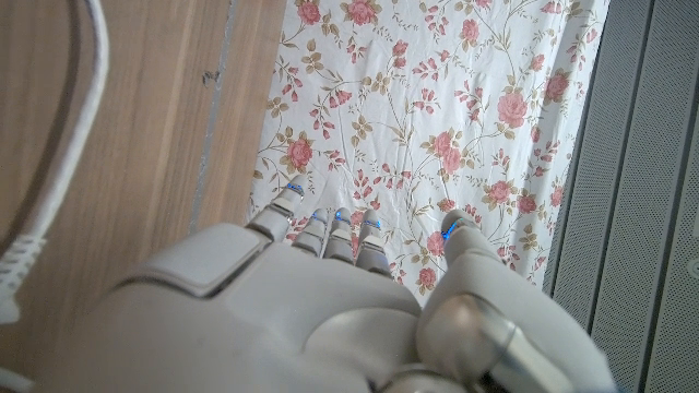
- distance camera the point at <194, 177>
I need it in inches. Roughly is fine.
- 10 inches.
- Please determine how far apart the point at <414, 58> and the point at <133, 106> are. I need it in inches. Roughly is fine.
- 23 inches.
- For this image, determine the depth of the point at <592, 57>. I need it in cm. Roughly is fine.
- 68 centimeters.
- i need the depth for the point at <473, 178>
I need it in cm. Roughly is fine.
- 65 centimeters.
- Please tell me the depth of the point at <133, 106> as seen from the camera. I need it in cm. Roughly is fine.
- 16 centimeters.
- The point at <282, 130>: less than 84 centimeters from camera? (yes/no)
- Yes.
